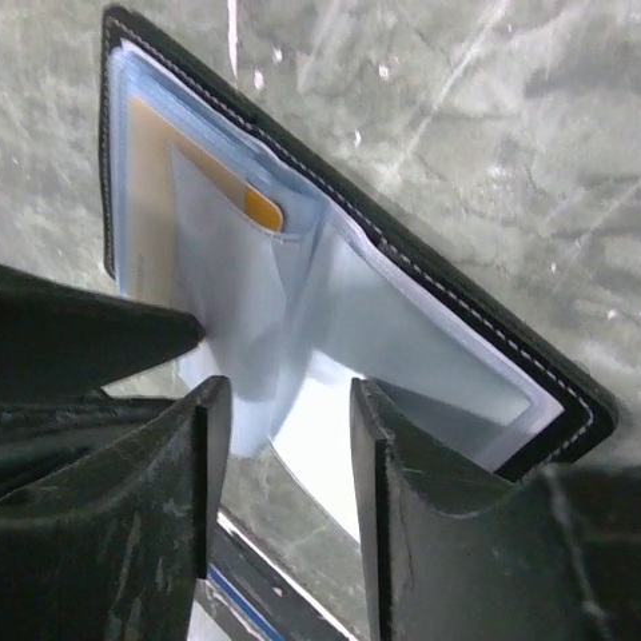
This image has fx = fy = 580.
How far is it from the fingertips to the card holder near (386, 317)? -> 3 cm
